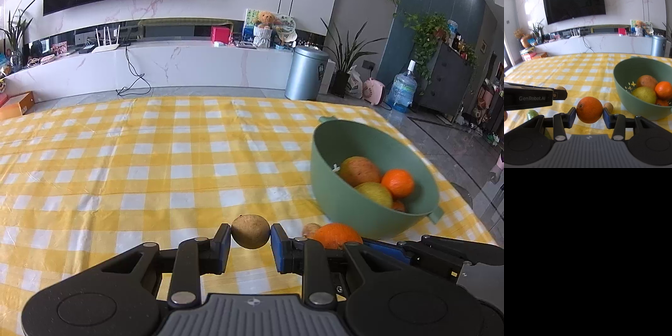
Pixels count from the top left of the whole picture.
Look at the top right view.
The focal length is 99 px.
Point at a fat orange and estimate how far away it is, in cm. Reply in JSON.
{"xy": [589, 110], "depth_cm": 12.7}
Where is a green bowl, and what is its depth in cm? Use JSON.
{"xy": [641, 106], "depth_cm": 15.1}
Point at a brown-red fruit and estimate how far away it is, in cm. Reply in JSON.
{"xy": [646, 81], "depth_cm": 21.7}
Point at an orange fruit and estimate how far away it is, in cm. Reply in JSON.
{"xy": [664, 90], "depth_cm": 16.7}
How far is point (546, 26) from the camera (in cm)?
180.5
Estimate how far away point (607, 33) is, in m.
1.677
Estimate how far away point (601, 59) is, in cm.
47.7
